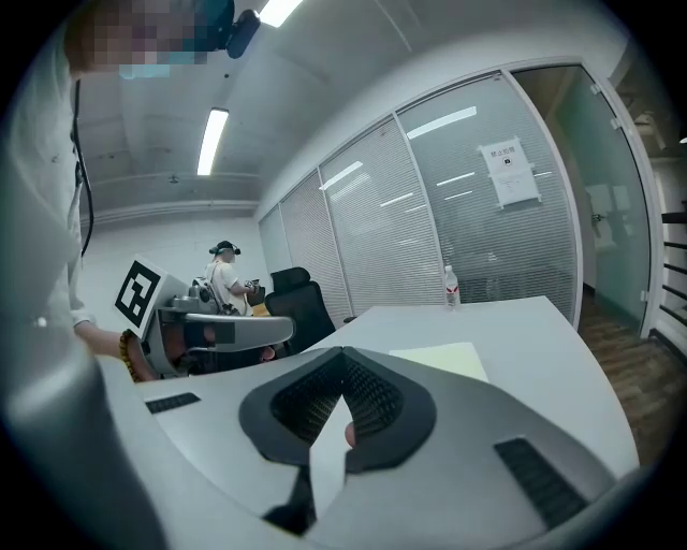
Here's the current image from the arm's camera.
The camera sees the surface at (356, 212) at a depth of 163.1 centimeters.
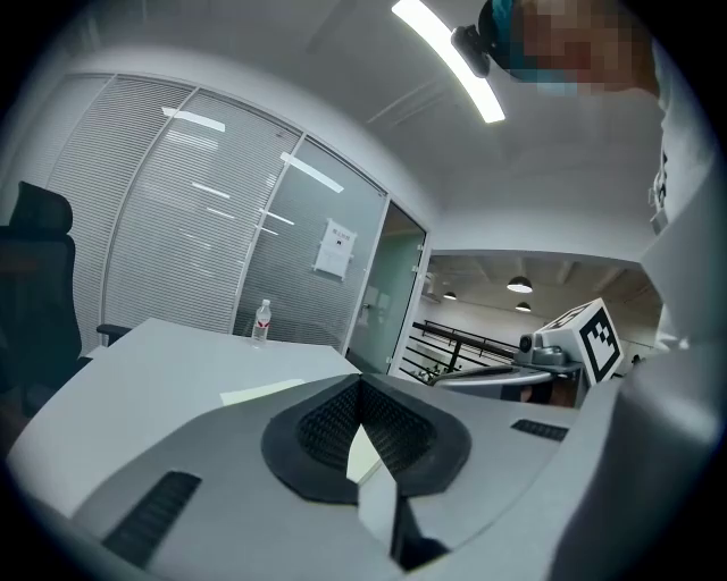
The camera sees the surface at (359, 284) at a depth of 175.8 centimeters.
